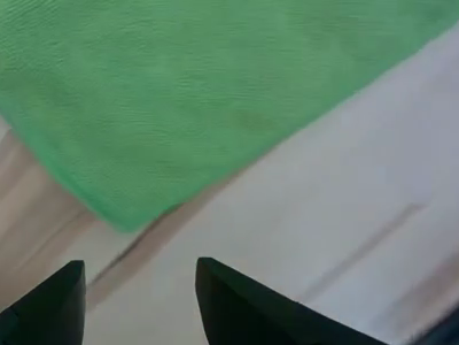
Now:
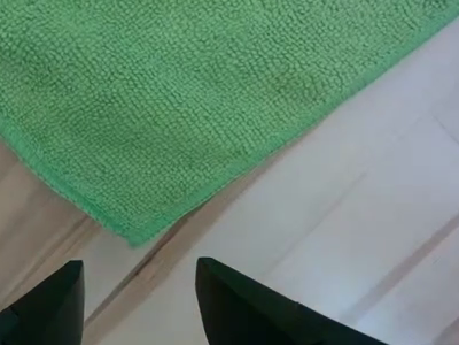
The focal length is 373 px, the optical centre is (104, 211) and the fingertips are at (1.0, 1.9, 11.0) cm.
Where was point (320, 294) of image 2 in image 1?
[282, 273]
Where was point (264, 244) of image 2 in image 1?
[233, 236]
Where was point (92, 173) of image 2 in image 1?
[93, 174]
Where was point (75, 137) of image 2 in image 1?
[81, 146]
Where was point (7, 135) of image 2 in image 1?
[29, 141]
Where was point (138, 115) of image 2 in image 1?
[131, 133]
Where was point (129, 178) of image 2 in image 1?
[122, 181]
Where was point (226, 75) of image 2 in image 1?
[200, 105]
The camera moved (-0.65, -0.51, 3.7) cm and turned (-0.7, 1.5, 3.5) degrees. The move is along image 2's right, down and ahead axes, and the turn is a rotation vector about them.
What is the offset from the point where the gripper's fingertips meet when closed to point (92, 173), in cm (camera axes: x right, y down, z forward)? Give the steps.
In image 1: (93, 174)
Lens distortion: small
With the camera's turn undone = (93, 174) rotated by (0.7, -1.5, -3.5) degrees = (81, 170)
Parallax in x = 81 - 92 = -11 px
Pixels from centre = 81 - 104 = -23 px
Depth = (focal length * move right - pixels from centre * move ahead) / parallax = (373 * (-0.65) - (-23) * 3.7) / (-11) = (-242.45 - (-85.1)) / (-11) = -157.35 / (-11) = 14.3 cm
Right of the camera = (x - centre x) * depth / focal length = (92 - 104) * 14.3 / 373 = -0.5 cm
Down from the camera = (y - centre y) * depth / focal length = (173 - 211) * 14.3 / 373 = -1.5 cm
From the fingertips = (right, down, depth) - fingertips = (-0.5, -1.5, 14.3) - (1.0, 1.9, 11.0) = (-1.5, -3.4, 3.3) cm
Would closing now pinch that exact spot? no
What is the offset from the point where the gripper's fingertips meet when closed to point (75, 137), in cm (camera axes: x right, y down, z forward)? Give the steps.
In image 1: (81, 146)
Lens distortion: small
With the camera's turn undone = (81, 146) rotated by (0.7, -1.5, -3.5) degrees = (67, 143)
Parallax in x = 67 - 75 = -8 px, too small to triangulate
Depth: about 13.1 cm
Right of the camera = (x - centre x) * depth / focal length = (75 - 104) * 13.1 / 373 = -1.0 cm
Down from the camera = (y - centre y) * depth / focal length = (137 - 211) * 13.1 / 373 = -2.6 cm
From the fingertips = (right, down, depth) - fingertips = (-1.0, -2.6, 13.1) - (1.0, 1.9, 11.0) = (-2.0, -4.5, 2.1) cm
Would closing now pinch that exact spot? no
